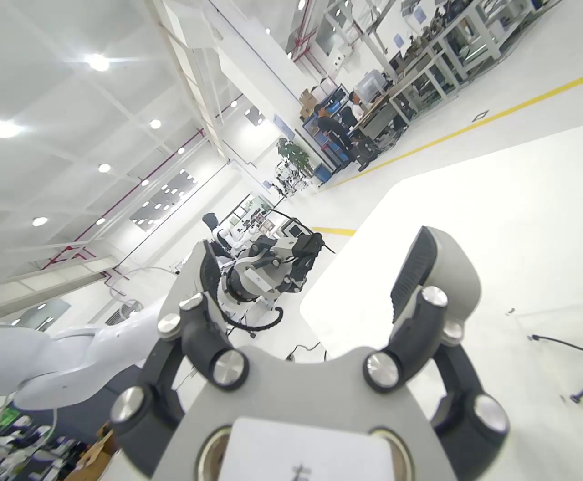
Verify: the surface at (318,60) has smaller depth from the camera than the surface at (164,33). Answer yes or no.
no
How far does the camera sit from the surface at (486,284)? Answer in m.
approximately 0.3 m
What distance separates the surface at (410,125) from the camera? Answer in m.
approximately 3.8 m
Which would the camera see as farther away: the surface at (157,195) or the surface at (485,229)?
the surface at (157,195)
